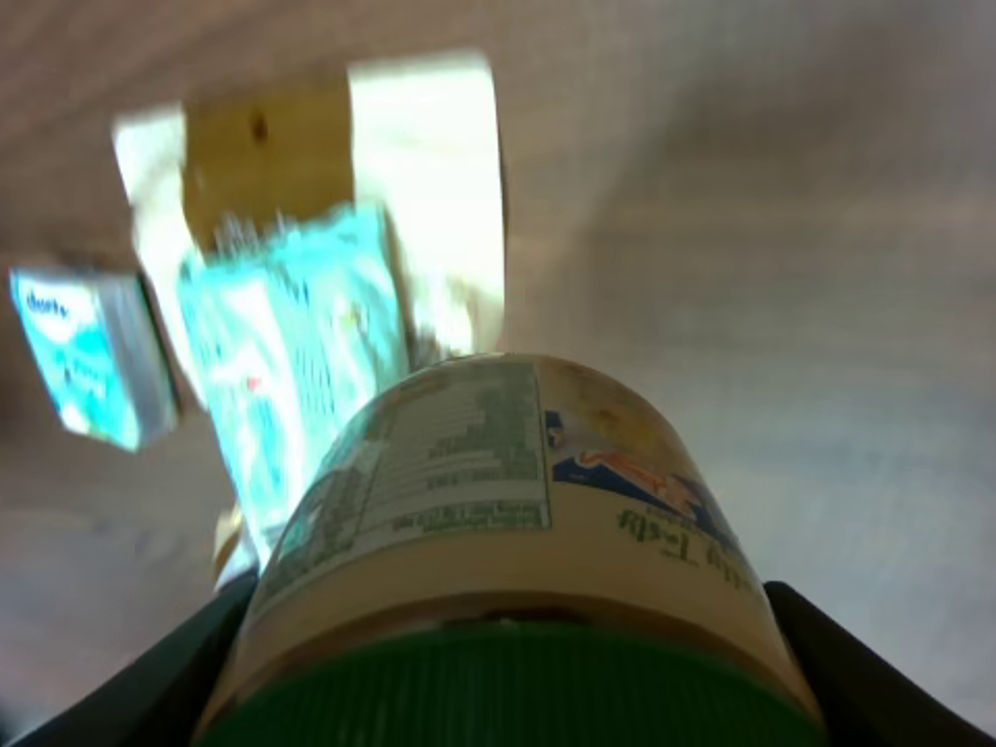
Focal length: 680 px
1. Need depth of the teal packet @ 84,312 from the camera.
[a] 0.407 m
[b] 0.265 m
[b]
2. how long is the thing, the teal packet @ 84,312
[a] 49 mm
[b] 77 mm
[b]
